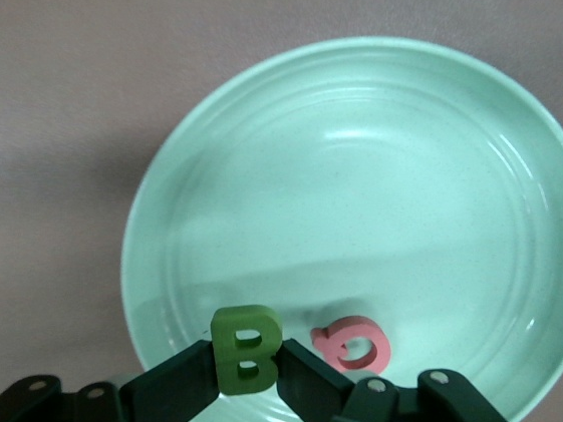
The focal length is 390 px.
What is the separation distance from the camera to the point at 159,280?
0.552 feet

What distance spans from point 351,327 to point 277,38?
13.4 centimetres

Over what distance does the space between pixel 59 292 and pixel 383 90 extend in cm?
17.7

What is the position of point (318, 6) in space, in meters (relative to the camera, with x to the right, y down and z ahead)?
(0.015, -0.085, 0.160)

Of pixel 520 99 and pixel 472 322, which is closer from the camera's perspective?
pixel 520 99

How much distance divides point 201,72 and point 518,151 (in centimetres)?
13.8

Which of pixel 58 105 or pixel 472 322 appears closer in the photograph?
pixel 58 105

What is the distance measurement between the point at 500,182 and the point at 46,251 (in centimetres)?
21.1

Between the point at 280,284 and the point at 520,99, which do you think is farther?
the point at 280,284

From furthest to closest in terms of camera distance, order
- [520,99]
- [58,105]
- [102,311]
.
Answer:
1. [102,311]
2. [58,105]
3. [520,99]

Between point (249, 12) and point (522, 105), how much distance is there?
114mm

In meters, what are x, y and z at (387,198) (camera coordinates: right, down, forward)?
(0.048, -0.005, 0.176)

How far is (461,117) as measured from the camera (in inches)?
6.46

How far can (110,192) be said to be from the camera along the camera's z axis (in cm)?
17.5

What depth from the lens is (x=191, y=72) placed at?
0.16 metres

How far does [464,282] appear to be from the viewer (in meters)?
0.19

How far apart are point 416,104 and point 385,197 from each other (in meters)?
0.04

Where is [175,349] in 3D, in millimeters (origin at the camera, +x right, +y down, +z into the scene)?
(-48, 63, 176)

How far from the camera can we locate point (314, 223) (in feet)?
0.58

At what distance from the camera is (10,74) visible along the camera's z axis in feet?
0.53

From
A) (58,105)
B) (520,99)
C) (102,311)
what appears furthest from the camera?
(102,311)

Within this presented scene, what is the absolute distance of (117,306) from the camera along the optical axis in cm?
18.8

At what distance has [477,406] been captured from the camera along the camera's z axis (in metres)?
0.09
